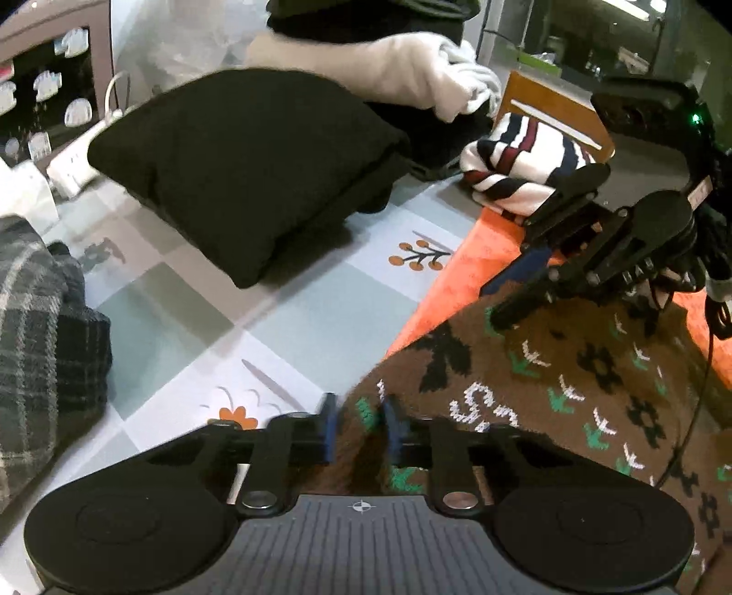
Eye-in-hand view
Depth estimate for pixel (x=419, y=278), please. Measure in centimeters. 26.3 centimeters.
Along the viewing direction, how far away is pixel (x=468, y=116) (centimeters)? 31.9 centimeters.
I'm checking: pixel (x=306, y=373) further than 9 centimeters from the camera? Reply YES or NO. YES.
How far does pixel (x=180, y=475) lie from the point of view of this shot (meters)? 0.059 meters.
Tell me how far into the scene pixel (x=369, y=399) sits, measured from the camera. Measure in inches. 6.3 inches.
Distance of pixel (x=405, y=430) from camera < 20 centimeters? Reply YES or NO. YES.
